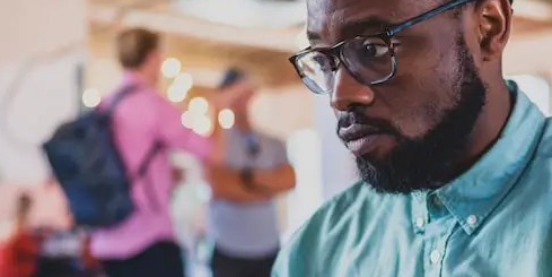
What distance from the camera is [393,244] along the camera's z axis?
1.18 m

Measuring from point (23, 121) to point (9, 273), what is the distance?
1290 mm

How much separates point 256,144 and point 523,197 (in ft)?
9.77

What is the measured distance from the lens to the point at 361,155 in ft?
3.53

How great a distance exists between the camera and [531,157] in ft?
3.53

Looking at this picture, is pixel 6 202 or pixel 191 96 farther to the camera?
pixel 191 96

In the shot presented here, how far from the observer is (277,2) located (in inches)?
326

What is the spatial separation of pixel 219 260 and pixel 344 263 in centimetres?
270

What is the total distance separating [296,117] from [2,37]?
800 centimetres

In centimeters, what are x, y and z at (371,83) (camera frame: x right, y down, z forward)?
(11, -6, 104)

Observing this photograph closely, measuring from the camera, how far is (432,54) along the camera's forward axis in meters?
1.04

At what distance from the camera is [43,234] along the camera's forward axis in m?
8.19

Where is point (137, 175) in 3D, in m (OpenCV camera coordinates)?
(-0.52, 0.14, 3.53)

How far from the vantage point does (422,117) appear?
1.05 m

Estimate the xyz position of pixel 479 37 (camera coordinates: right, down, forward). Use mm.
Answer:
(239, -117, 1090)

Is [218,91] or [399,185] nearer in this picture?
[399,185]

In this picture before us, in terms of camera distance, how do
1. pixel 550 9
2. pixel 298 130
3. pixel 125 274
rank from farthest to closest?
pixel 298 130 > pixel 550 9 > pixel 125 274

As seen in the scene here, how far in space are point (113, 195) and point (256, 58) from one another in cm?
1073

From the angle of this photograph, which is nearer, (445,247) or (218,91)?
(445,247)

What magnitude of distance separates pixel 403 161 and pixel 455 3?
0.61 ft

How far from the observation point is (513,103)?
3.67 ft

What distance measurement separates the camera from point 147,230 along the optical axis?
139 inches

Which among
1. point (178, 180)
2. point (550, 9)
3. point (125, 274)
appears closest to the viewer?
point (125, 274)
